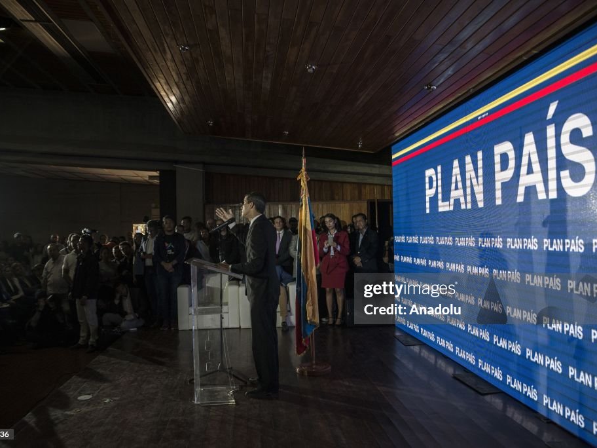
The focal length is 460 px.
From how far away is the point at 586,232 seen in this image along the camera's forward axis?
304 centimetres

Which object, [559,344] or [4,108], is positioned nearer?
[559,344]

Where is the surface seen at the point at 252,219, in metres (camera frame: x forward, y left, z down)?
(4.02, 0.41, -0.04)

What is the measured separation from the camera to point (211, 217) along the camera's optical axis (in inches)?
435

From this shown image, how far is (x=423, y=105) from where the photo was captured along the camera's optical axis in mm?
5349

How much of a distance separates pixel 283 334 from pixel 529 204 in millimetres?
3862

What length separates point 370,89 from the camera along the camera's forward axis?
4916 millimetres

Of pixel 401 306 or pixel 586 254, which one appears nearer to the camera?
pixel 586 254

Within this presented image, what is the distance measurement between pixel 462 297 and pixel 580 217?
1.83m

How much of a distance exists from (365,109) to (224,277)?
2742 mm

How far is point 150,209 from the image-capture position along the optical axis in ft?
49.6

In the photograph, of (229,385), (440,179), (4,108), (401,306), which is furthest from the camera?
(4,108)

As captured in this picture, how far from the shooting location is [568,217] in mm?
3211

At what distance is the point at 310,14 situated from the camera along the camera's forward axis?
133 inches

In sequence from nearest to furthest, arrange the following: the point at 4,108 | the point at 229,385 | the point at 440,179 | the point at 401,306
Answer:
the point at 229,385 < the point at 440,179 < the point at 401,306 < the point at 4,108

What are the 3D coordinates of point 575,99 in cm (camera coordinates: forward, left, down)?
(315, -188, -84)

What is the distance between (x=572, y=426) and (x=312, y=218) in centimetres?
283

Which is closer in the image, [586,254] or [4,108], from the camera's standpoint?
[586,254]

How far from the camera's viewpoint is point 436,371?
15.3ft

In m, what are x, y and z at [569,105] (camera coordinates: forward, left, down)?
(3.20, -1.88, -0.82)

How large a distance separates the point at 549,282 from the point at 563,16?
6.15 ft

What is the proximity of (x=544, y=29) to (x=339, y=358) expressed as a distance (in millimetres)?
3671

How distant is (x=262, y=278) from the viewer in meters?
3.83
